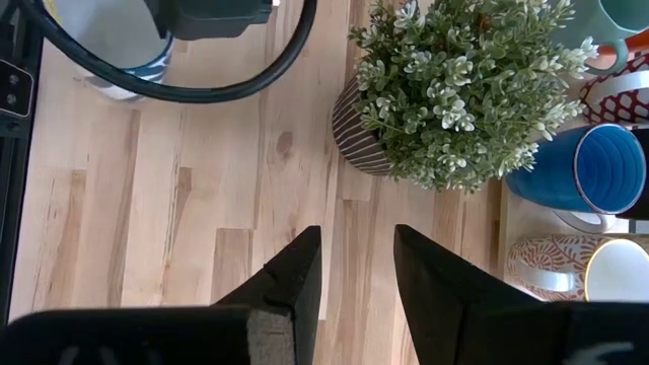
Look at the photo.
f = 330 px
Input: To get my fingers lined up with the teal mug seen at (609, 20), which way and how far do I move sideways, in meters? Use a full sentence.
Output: The lateral move that lines the hand up with the teal mug seen at (609, 20) is 0.265 m to the right.
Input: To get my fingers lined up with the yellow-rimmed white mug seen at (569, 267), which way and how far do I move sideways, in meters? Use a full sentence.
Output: The lateral move that lines the hand up with the yellow-rimmed white mug seen at (569, 267) is 0.217 m to the right.
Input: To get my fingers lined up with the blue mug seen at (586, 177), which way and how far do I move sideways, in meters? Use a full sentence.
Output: The lateral move that lines the hand up with the blue mug seen at (586, 177) is 0.273 m to the right.
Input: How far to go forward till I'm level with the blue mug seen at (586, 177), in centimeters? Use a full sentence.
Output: To be level with the blue mug seen at (586, 177), the gripper must still advance 24.5 cm.
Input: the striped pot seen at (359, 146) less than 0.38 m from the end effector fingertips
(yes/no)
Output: Yes
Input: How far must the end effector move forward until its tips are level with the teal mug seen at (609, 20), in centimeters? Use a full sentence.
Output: Ignoring sideways offset, the teal mug seen at (609, 20) is ahead of the fingertips along the tool axis by 26.4 cm.
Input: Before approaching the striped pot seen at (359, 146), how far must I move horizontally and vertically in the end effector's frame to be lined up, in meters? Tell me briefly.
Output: You'd move 0.018 m to the right and 0.026 m down.
